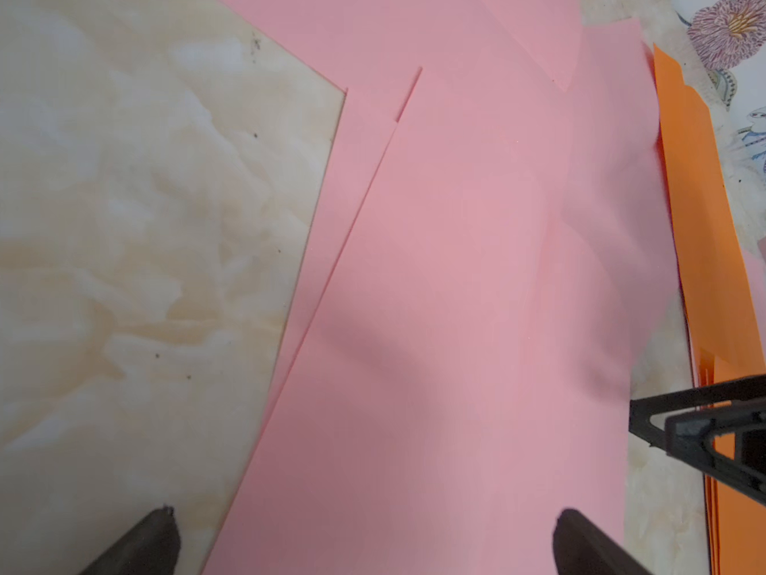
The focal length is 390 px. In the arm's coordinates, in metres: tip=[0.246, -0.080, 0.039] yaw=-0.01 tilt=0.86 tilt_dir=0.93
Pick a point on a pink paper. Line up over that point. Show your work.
Pink paper: at (365, 128)
Going straight down, the gripper lands at: (311, 505)
Gap right in the picture ≈ 0.019 m
Gap up in the picture ≈ 0.127 m
Picture right, in the arm's axes = (cos(yaw), sin(yaw)) = (cos(-0.01), sin(-0.01)) = (1.000, -0.010)
Picture up, in the arm's axes = (-sin(yaw), cos(yaw)) = (0.010, 1.000)
Move = gap right · picture right + gap up · picture up = 0.019 · (1.000, -0.010) + 0.127 · (0.010, 1.000) = (0.020, 0.127) m
New position = tip + move = (0.246, -0.080) + (0.020, 0.127) = (0.266, 0.047) m
Distance to move = √(0.020² + 0.127²) = 0.129 m
Already lined up (within 0.02 m)? 0.129 ≥ 0.02, so no
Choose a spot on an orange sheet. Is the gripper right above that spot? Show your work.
Orange sheet: at (751, 547)
Going straight down, the gripper lands at: (311, 505)
Gap right in the picture ≈ 0.410 m
Gap up in the picture ≈ -0.089 m
Picture right, in the arm's axes = (cos(yaw), sin(yaw)) = (cos(-0.01), sin(-0.01)) = (1.000, -0.010)
Picture up, in the arm's axes = (-sin(yaw), cos(yaw)) = (0.010, 1.000)
Move = gap right · picture right + gap up · picture up = 0.410 · (1.000, -0.010) + (-0.089) · (0.010, 1.000) = (0.409, -0.093) m
New position = tip + move = (0.246, -0.080) + (0.409, -0.093) = (0.655, -0.173) m
Distance to move = √(0.409² + (-0.093)²) = 0.419 m
Lined up (within 0.02 m)? 0.419 ≥ 0.02, so no
